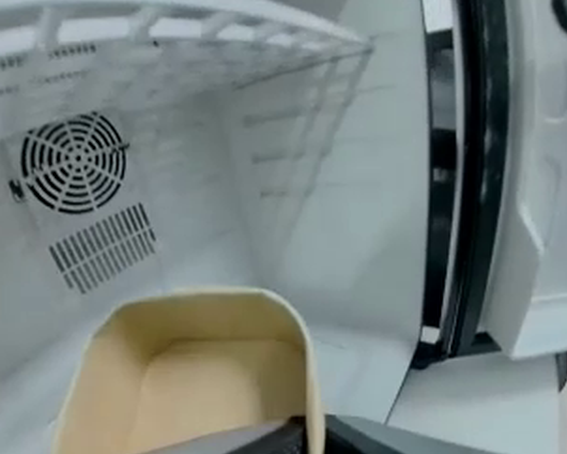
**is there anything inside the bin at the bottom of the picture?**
no, it looks empty.

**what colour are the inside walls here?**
white, a bit greyish

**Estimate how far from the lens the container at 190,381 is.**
141 millimetres.

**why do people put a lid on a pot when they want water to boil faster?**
the lid traps heat and steam, so the water warms up quicker.

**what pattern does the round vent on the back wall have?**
it has rings of curved dark slots around a centre, split up by spokes.

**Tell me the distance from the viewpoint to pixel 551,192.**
194 millimetres.

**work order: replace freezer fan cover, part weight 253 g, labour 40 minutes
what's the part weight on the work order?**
the part weight is 253 g.

